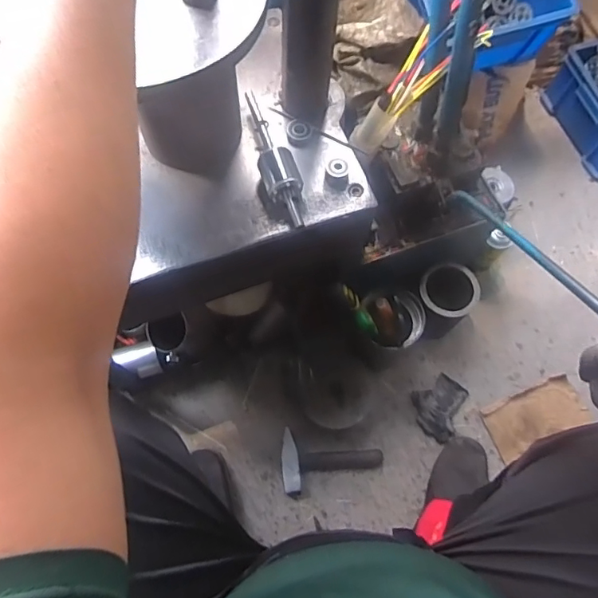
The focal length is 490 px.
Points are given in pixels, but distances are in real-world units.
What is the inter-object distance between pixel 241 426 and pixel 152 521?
18.64 inches

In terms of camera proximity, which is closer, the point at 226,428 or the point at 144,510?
the point at 144,510

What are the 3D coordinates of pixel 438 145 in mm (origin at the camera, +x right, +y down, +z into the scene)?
(207, -228, 726)

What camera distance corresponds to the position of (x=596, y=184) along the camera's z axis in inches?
46.66

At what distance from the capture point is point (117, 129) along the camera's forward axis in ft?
0.88

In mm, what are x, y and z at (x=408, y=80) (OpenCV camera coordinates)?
(151, -300, 672)

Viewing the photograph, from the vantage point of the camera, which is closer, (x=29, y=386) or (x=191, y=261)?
(x=29, y=386)

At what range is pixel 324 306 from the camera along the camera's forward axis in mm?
865

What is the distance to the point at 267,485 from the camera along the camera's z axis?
91.8 cm

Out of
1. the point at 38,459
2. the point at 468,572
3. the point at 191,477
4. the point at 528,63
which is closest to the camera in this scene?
the point at 38,459

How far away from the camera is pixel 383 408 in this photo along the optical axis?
3.143 ft

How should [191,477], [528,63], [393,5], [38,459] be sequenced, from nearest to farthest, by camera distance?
[38,459] → [191,477] → [393,5] → [528,63]

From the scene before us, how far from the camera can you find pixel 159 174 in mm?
640

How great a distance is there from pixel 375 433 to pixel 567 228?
0.67 meters

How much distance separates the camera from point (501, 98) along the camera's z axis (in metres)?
1.09

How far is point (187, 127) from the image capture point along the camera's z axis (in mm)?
624

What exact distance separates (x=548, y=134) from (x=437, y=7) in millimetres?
778

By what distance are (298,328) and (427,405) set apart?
300 millimetres

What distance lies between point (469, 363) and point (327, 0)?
739 millimetres

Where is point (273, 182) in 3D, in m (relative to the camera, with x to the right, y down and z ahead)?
(-0.032, -0.143, 0.601)

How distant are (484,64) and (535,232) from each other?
0.39m

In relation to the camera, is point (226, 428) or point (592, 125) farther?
point (592, 125)

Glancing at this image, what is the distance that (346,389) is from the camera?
3.021 ft
